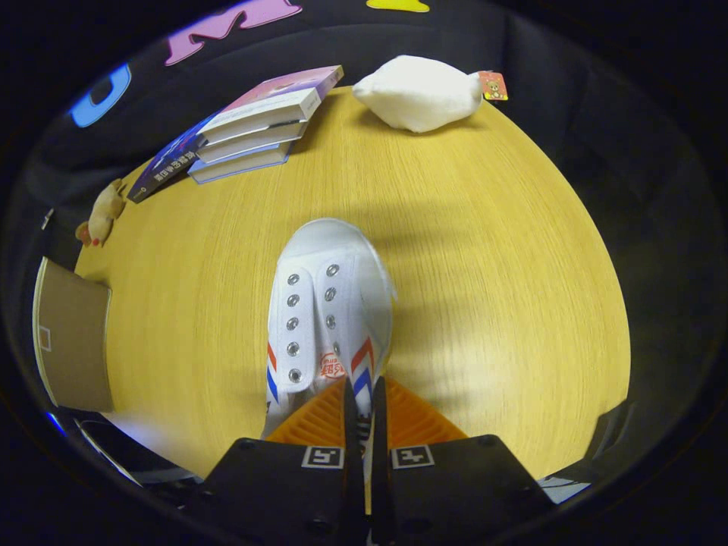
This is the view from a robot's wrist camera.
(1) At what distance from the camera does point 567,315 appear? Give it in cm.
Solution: 17.0
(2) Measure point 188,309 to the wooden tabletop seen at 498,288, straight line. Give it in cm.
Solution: 32.5
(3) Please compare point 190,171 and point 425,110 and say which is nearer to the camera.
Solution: point 425,110
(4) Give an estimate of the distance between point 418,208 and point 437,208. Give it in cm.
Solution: 1.9
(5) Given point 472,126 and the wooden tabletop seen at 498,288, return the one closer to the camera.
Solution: wooden tabletop seen at 498,288
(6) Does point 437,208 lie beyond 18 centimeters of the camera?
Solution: Yes.
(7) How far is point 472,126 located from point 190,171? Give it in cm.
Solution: 44.4
